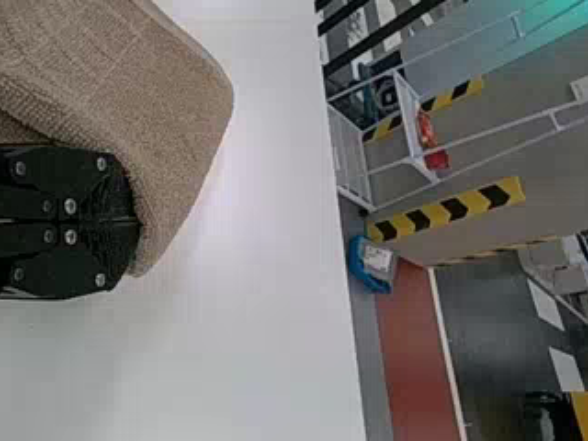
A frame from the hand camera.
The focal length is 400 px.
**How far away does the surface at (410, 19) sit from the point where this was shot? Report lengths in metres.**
1.952 metres

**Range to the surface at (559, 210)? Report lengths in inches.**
80.3 inches

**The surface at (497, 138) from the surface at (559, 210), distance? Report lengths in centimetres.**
49.8 centimetres

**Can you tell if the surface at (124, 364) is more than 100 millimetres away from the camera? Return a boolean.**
True

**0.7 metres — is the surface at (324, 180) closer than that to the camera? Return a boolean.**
True

